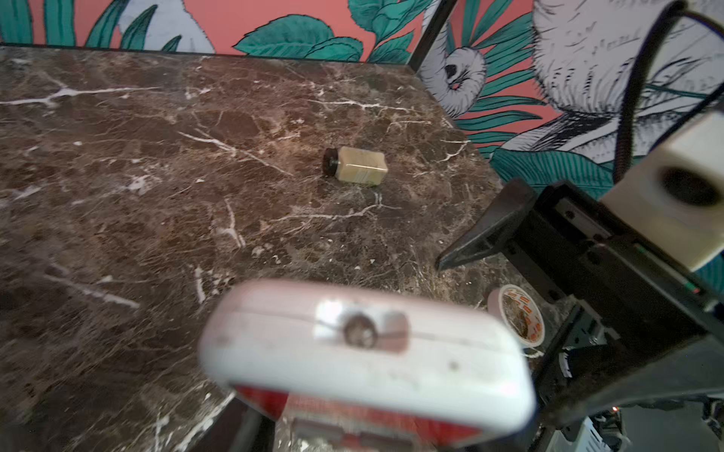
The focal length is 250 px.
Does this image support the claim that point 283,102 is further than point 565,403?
Yes

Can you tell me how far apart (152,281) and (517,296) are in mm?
531

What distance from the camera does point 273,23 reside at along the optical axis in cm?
52.6

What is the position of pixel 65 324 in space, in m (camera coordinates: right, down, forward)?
(-0.259, 0.090, 0.228)

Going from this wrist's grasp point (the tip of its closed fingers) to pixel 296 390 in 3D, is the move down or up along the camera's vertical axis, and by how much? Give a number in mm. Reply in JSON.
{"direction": "up", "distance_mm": 27}

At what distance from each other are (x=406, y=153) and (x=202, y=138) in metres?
0.38

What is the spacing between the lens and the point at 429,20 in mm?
731

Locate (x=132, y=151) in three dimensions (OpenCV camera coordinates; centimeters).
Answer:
(-28.5, -8.0, 32.6)

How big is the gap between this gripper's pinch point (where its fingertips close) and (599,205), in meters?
0.18

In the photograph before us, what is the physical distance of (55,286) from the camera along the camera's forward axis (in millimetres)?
237

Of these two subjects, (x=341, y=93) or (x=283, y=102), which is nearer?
(x=283, y=102)

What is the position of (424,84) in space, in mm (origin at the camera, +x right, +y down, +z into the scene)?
(208, -367, 745)

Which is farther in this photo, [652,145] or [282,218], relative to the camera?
[652,145]

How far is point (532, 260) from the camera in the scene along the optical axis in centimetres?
19.0

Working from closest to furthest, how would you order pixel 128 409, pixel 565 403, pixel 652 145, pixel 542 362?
1. pixel 565 403
2. pixel 128 409
3. pixel 542 362
4. pixel 652 145

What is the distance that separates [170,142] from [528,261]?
17.30 inches

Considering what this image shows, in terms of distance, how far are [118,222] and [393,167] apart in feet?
1.38

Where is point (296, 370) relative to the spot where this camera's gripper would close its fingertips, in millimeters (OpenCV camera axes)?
(-7, -31, -58)

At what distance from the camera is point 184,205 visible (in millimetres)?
318

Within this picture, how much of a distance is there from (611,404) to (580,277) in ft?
0.24

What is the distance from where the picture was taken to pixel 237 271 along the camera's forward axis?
0.30 metres

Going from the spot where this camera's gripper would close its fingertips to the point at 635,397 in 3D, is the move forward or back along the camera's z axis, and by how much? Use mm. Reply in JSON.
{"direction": "forward", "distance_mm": 22}

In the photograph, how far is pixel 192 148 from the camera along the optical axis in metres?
0.36

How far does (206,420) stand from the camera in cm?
23.2

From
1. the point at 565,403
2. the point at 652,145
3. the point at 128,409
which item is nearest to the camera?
the point at 565,403

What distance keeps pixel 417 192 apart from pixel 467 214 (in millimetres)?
120

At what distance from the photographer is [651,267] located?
0.14 meters
